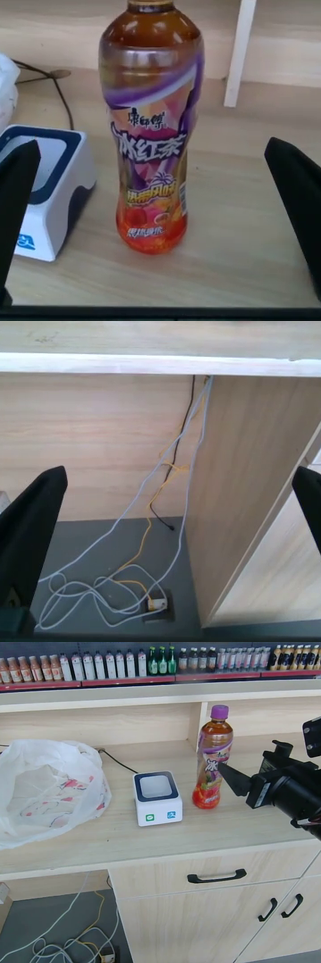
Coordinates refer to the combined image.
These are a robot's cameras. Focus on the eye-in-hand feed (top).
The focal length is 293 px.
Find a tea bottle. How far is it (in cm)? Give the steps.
Location: (150, 133)
Endpoints: (109, 127), (193, 127)
Apparent size = 193 - 109 = 84 px
True size ~ 5.2 cm
Distance from the camera = focal length * true size / apparent size = 293 * 5.2 / 84 = 18.1 cm
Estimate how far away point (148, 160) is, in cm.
18.5
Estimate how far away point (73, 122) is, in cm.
44.0
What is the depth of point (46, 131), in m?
0.301
